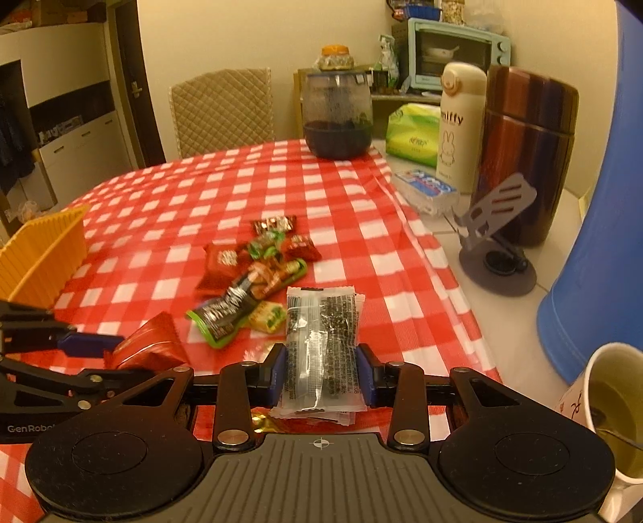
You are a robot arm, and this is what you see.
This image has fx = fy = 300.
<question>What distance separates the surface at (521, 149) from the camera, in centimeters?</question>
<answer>23.8 centimeters</answer>
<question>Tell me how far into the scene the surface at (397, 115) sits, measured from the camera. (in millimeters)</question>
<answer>476 millimeters</answer>
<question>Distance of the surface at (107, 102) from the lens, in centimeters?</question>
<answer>208.6 centimeters</answer>
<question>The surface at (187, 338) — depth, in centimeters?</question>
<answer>22.6 centimeters</answer>
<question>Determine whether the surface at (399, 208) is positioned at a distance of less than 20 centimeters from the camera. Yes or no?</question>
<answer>no</answer>
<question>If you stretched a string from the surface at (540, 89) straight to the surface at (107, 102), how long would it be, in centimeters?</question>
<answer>345.3 centimeters</answer>
